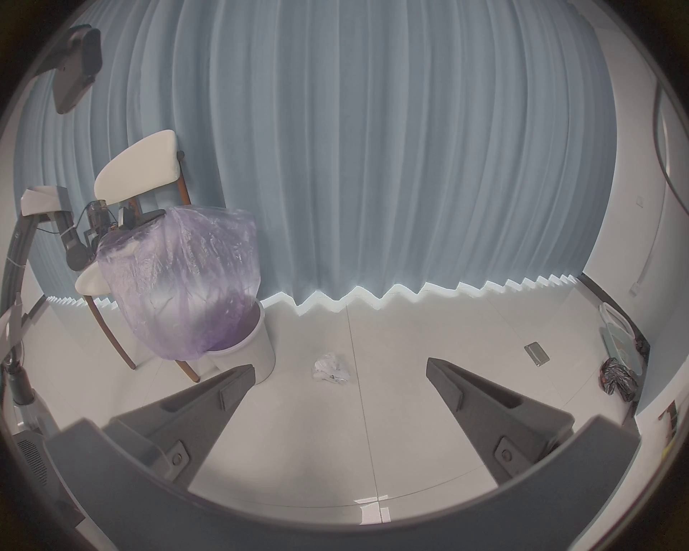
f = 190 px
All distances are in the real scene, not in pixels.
dist pixel (440,205) to pixel (468,326) ... 52.3 centimetres
camera range to pixel (468,326) ... 70.6 centimetres
pixel (330,229) depth value ... 65.3 centimetres
range to pixel (248,398) ... 48.4 centimetres
viewer distance to pixel (440,205) ... 62.1 centimetres
